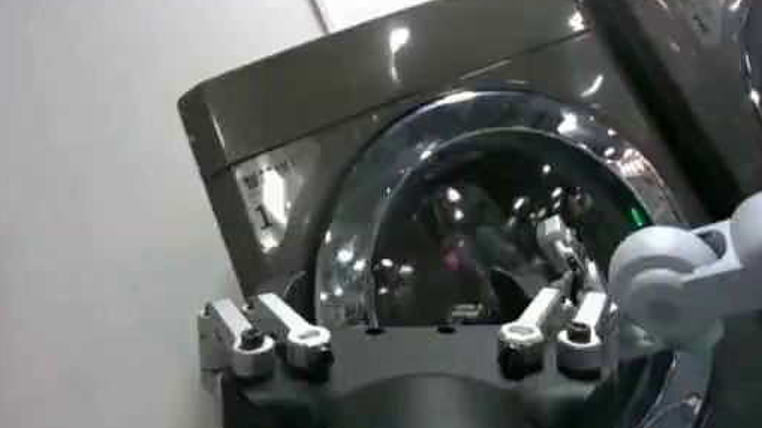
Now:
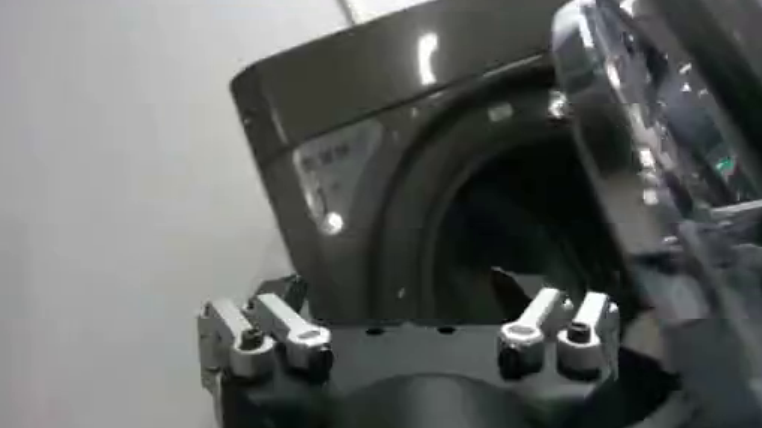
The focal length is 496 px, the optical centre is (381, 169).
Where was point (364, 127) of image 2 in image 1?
[302, 147]
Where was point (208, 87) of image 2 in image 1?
[177, 88]
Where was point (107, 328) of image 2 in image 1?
[78, 328]
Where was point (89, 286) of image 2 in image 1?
[59, 287]
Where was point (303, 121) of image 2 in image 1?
[248, 139]
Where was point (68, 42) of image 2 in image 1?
[34, 44]
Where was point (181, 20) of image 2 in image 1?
[149, 20]
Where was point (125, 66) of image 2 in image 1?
[92, 68]
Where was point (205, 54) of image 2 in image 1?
[173, 55]
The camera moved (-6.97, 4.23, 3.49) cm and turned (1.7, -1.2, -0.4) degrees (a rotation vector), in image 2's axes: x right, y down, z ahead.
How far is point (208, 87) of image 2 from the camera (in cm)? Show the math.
Same point in image 1: (177, 88)
Lens distortion: small
Without the rotation = (177, 88) rotated by (-1.7, 1.2, 0.4) degrees = (190, 102)
Shift in x = 190 − 208 = -18 px
Pixels from centre = 190 − 381 = -191 px
Depth = (focal length × move right − pixels from centre × move ahead) ÷ shift = (496 × (-6.97) − (-191) × 3.49) ÷ (-18) = (-3457.12 − (-666.59)) ÷ (-18) = -2790.53 ÷ (-18) = 155.0 cm
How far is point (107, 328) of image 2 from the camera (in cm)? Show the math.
Same point in image 1: (78, 328)
Lens distortion: small
Without the rotation = (78, 328) rotated by (-1.7, 1.2, 0.4) degrees = (88, 340)
Shift in x = 88 − 107 = -19 px
Pixels from centre = 88 − 381 = -293 px
Depth = (focal length × move right − pixels from centre × move ahead) ÷ shift = (496 × (-6.97) − (-293) × 3.49) ÷ (-19) = (-3457.12 − (-1022.57)) ÷ (-19) = -2434.55 ÷ (-19) = 128.1 cm
